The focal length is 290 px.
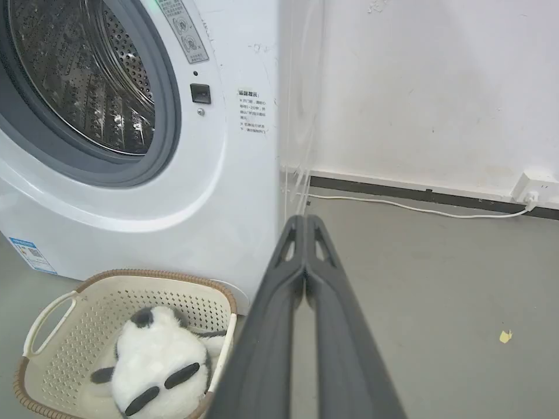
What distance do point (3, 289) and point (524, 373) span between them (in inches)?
46.26

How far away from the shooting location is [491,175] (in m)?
0.827

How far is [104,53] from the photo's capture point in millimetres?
571

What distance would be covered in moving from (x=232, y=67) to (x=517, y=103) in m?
0.801

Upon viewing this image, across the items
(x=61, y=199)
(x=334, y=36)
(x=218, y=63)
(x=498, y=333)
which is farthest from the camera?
(x=334, y=36)

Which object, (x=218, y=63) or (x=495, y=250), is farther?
(x=495, y=250)

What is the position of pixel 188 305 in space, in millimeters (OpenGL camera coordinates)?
(-178, -188, -570)

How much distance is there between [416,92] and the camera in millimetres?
738

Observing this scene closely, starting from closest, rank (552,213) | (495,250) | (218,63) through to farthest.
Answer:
(218,63) → (495,250) → (552,213)

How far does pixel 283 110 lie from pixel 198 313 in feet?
1.434

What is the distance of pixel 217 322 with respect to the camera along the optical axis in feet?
1.883

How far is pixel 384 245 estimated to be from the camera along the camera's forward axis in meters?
0.798

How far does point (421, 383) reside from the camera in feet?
1.728

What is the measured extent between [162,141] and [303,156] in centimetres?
30.9

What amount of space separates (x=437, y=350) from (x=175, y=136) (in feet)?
2.100

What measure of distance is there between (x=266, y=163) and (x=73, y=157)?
1.184 feet

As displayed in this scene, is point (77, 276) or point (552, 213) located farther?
point (552, 213)

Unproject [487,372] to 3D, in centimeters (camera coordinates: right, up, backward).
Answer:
(41.6, -32.8, -53.6)

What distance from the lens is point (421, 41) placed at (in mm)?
666

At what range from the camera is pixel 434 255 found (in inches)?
30.17

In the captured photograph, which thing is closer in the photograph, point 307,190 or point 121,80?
point 121,80

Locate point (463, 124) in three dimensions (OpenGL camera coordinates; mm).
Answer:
(515, 238, -758)

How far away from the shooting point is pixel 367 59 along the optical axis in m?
0.717
